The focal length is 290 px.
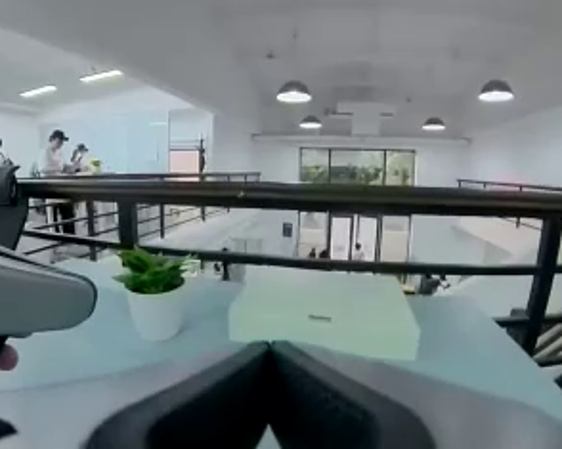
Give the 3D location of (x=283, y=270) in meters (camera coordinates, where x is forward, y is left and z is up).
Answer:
(0.676, -0.007, -0.108)

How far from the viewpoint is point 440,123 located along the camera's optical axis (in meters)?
5.810

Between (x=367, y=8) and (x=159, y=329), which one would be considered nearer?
(x=159, y=329)

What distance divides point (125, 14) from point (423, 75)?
553.0cm

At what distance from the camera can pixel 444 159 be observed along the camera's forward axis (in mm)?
6674

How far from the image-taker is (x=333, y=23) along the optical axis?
3.940 m

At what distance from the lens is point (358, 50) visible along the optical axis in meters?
4.672

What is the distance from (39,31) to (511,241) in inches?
287.64

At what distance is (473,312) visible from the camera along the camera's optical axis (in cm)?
58.5

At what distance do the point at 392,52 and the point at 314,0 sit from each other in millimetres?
1976

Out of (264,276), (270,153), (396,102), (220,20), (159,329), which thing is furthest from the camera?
(270,153)

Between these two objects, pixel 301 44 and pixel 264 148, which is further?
pixel 264 148

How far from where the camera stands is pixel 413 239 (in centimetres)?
743.7

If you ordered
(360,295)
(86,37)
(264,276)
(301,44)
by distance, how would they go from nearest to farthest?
(360,295)
(264,276)
(86,37)
(301,44)

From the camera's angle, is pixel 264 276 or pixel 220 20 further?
pixel 220 20

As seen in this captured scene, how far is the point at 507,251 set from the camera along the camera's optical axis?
4717mm

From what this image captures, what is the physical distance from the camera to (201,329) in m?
0.538

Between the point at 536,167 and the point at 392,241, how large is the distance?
426.5cm

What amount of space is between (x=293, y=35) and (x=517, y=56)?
4.058m

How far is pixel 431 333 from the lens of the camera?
0.516 meters

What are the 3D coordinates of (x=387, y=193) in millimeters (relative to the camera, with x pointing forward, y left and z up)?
(754, -287, 81)

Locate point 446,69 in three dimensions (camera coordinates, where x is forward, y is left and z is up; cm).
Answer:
(485.4, -332.6, 302.5)

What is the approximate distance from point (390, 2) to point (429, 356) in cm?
457.8
